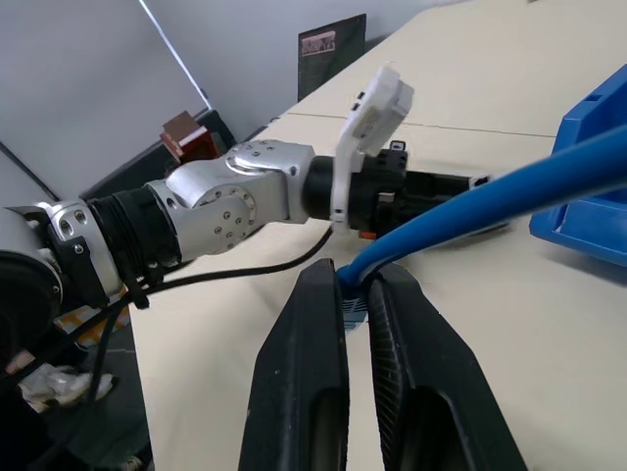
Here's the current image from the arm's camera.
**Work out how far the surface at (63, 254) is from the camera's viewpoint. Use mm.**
221 mm or so.

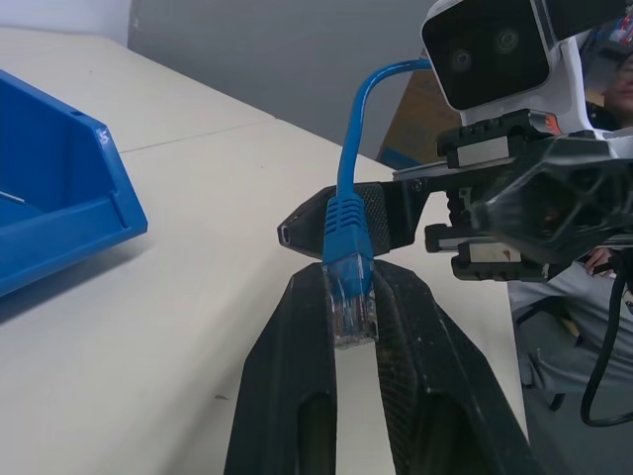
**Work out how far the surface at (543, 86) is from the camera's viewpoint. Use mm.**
147 mm or so.

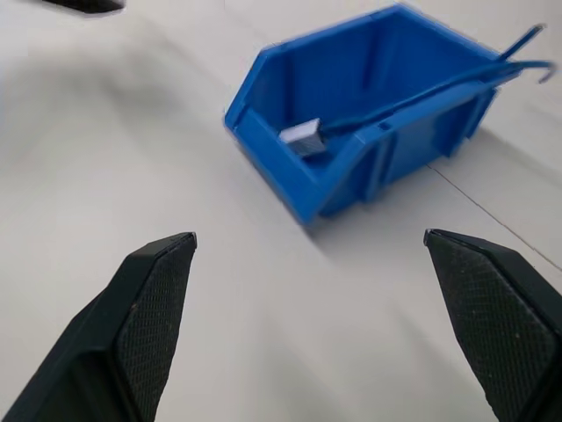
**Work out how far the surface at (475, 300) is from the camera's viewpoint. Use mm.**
78 mm or so.

